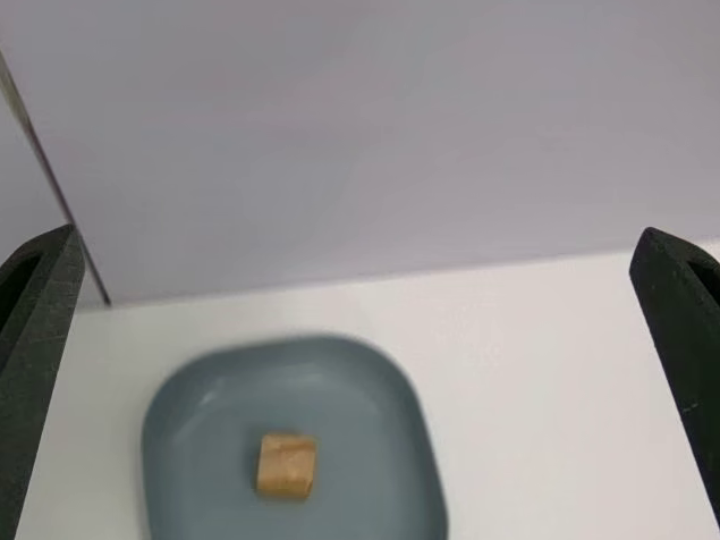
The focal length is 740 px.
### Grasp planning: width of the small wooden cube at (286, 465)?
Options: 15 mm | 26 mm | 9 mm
26 mm

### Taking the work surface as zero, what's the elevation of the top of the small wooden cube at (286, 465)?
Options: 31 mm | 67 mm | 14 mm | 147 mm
31 mm

